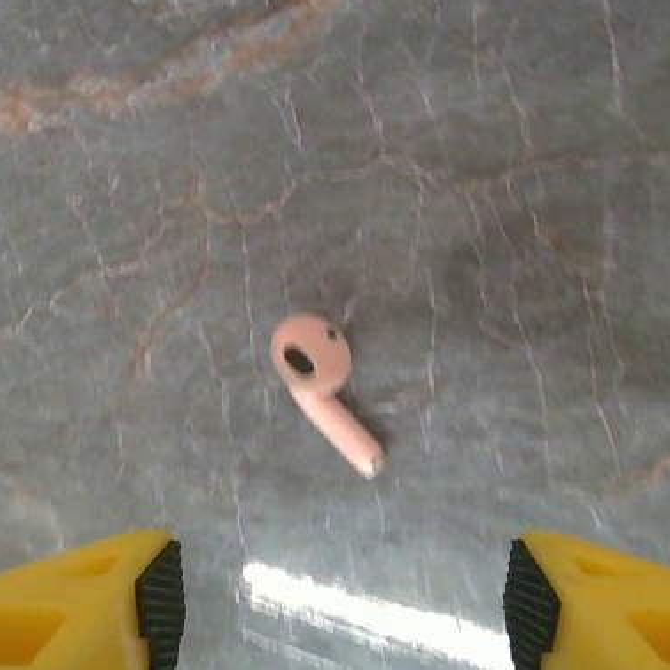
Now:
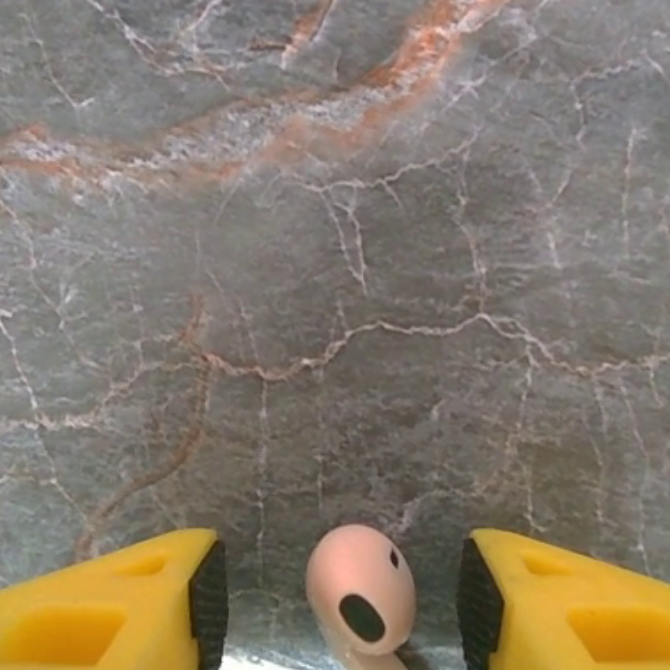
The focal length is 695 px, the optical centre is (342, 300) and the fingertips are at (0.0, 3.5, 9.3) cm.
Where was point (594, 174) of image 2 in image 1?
[451, 44]
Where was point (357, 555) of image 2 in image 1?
[300, 328]
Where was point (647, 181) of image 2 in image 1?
[490, 43]
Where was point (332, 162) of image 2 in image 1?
[271, 64]
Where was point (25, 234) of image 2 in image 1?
[84, 145]
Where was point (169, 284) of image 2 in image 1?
[175, 165]
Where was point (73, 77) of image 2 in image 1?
[102, 32]
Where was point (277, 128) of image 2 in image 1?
[233, 46]
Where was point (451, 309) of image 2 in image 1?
[361, 157]
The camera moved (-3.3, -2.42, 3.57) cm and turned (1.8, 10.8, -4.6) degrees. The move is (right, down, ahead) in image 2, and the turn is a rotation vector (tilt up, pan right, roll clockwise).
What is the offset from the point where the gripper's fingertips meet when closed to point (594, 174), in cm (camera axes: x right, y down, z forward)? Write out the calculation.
Same point in image 1: (451, 44)
Lens distortion: small
Corrected for the turn = (451, 44) rotated by (-1.8, -10.8, 4.6) degrees = (338, 76)
Disparity in x = 338 - 594 = -256 px
Pixels from centre = 338 - 342 = -4 px
Depth = (focal length * move right - pixels from centre * move ahead) / disparity = (695 * (-3.3) - (-4) * 3.57) / (-256) = (-2293.5 - (-14.28)) / (-256) = -2279.22 / (-256) = 8.9 cm
Right of the camera = (x - centre x) * depth / focal length = (594 - 342) * 8.9 / 695 = 3.2 cm
Down from the camera = (y - centre y) * depth / focal length = (174 - 300) * 8.9 / 695 = -1.6 cm
From the fingertips = (right, down, depth) - fingertips = (3.2, -1.6, 8.9) - (0.0, 3.5, 9.3) = (3.2, -5.1, -0.4) cm
Is that point where the fingertips would close? no
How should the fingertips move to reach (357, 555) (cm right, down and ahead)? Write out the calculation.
Same point in image 1: (300, 328)
Lens distortion: small
Corrected for the turn = (300, 328) rotated by (-1.8, -10.8, 4.6) degrees = (162, 342)
Disparity in y = 342 - 555 = -213 px
Pixels from centre = 342 - 300 = 42 px
Depth = (focal length * move down - pixels from centre * move ahead) / disparity = (695 * (-2.42) - 42 * 3.57) / (-213) = (-1681.9 - 149.94) / (-213) = -1831.84 / (-213) = 8.6 cm
Right of the camera = (x - centre x) * depth / focal length = (357 - 342) * 8.6 / 695 = 0.2 cm
Down from the camera = (y - centre y) * depth / focal length = (555 - 300) * 8.6 / 695 = 3.2 cm
From the fingertips = (right, down, depth) - fingertips = (0.2, 3.2, 8.6) - (0.0, 3.5, 9.3) = (0.2, -0.3, -0.7) cm
Is that point where the fingertips would close? yes
